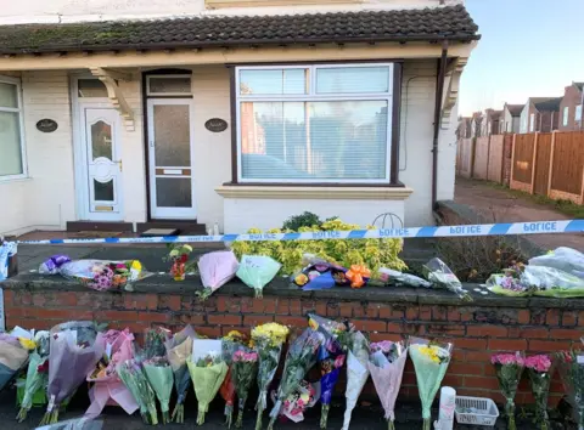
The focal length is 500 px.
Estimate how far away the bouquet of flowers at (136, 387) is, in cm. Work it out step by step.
Edge pixels: (125, 360), (157, 424)
Physical size ~ 40.4 cm
Size in pixels = sqrt((157 - 125)**2 + (424 - 360)**2) = 72 px
Depth = focal length * physical size / size in pixels = 500 * 40.4 / 72 = 280.6 cm
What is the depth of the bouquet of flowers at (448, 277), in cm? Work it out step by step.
Edge pixels: (432, 258), (470, 300)
Physical size ~ 34.9 cm
Size in pixels = sqrt((470 - 432)**2 + (300 - 258)**2) = 57 px
Depth = focal length * physical size / size in pixels = 500 * 34.9 / 57 = 306.1 cm
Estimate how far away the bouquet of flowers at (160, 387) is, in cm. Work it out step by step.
Edge pixels: (146, 360), (168, 422)
Physical size ~ 37.8 cm
Size in pixels = sqrt((168 - 146)**2 + (422 - 360)**2) = 66 px
Depth = focal length * physical size / size in pixels = 500 * 37.8 / 66 = 286.4 cm
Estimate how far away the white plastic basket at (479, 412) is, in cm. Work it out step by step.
Edge pixels: (454, 409), (499, 412)
Physical size ~ 25.2 cm
Size in pixels = sqrt((499 - 454)**2 + (412 - 409)**2) = 45 px
Depth = focal length * physical size / size in pixels = 500 * 25.2 / 45 = 280.0 cm
